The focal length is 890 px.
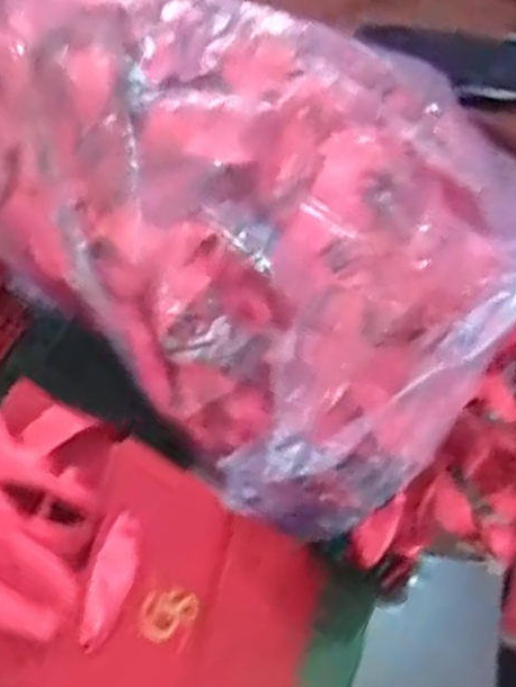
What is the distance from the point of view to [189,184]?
1.529 ft

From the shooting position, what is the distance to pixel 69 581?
14.87 inches

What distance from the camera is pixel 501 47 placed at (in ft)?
2.54

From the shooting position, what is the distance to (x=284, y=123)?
485mm

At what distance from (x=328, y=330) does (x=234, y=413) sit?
6.6cm

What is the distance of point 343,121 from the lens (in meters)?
0.48

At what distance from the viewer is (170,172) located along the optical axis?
1.528ft

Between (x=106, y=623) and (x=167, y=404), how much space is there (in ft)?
0.43

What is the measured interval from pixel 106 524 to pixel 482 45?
0.57 m

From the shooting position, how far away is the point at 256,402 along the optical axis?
46.8 centimetres

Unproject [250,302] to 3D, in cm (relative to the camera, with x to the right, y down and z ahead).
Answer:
(-0.4, -2.0, 46.2)

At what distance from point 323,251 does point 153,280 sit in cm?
8.9

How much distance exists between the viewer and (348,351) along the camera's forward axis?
463 millimetres

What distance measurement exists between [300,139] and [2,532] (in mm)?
259

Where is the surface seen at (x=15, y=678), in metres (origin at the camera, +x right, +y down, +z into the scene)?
(-0.105, 0.145, 0.365)

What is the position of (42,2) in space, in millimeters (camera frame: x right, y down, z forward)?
(-115, -179, 484)

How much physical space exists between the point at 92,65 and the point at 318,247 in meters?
0.15

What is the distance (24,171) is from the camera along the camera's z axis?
494mm
